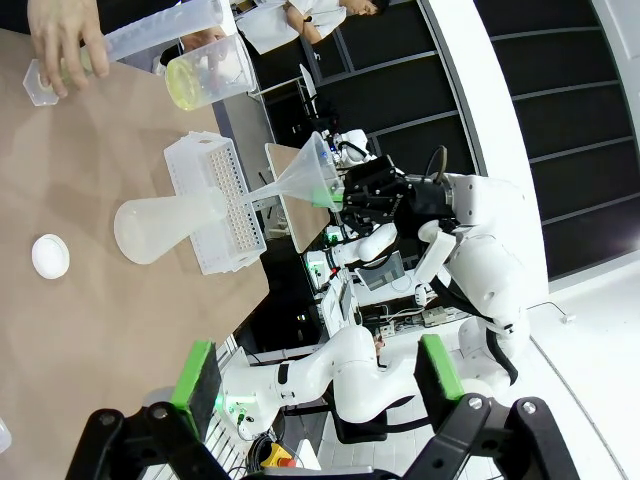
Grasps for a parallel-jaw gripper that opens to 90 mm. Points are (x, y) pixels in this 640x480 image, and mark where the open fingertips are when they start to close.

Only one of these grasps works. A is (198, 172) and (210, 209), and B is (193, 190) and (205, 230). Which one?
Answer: B

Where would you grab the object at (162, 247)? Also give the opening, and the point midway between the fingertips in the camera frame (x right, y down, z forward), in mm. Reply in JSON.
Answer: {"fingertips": [[194, 185], [208, 234]], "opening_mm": 75, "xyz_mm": [-168, -53, 500]}

